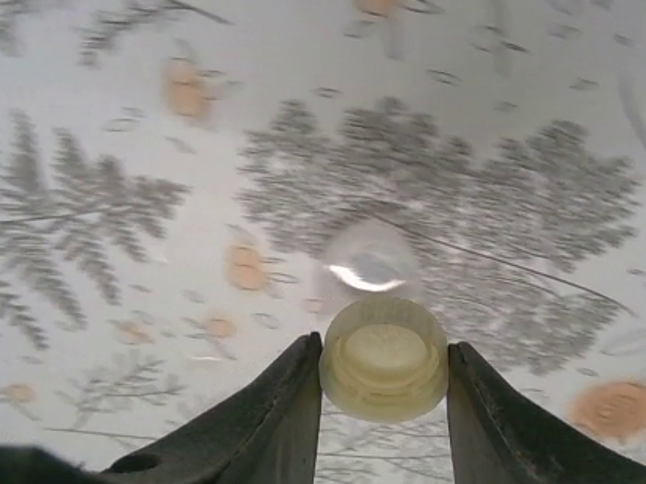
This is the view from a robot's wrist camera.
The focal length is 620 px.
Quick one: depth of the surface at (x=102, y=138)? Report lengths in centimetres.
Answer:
19.4
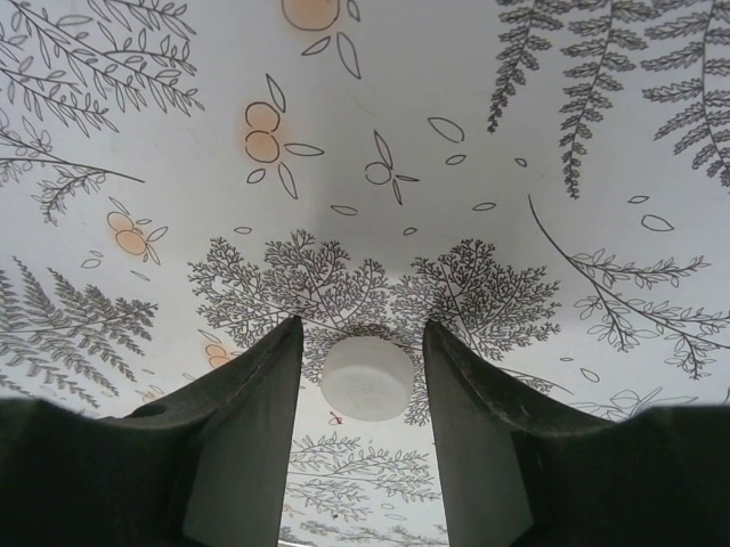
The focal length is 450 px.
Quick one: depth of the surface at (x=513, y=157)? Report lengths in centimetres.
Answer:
11.0
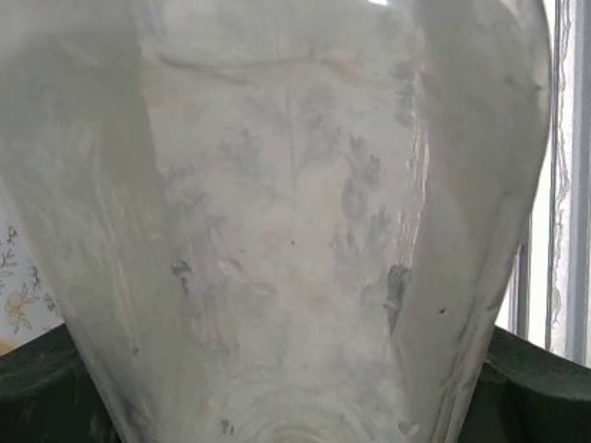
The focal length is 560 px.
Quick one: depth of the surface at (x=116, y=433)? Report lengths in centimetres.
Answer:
8.9
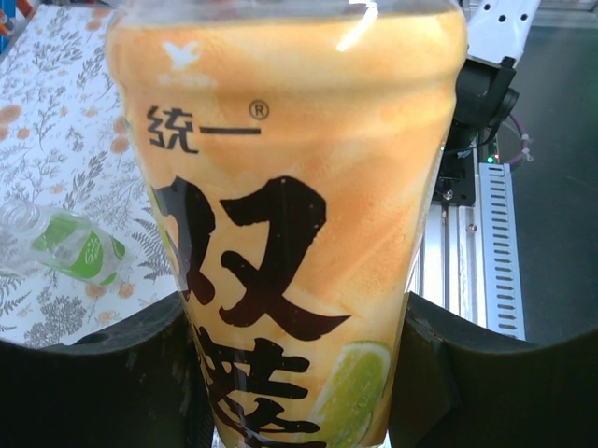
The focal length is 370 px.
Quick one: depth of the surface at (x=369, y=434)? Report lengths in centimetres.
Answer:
9.8
